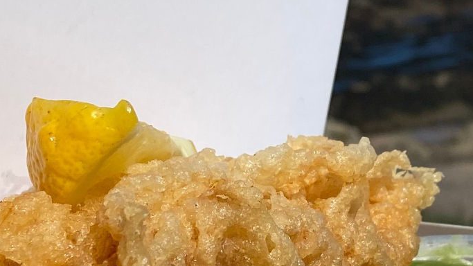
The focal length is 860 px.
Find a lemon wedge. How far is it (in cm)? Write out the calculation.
Location: (90, 146)
Edges: (26, 149), (191, 142)
Size in pixels = √((191 − 26)² + (149 − 142)²) = 165 px
Real size ≈ 6.0 cm
Distance = focal length × real size ÷ size in pixels = 860 × 6.0 ÷ 165 = 31.3 cm
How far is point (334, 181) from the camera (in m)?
0.33
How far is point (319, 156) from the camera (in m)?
0.33
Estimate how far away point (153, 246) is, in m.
0.27
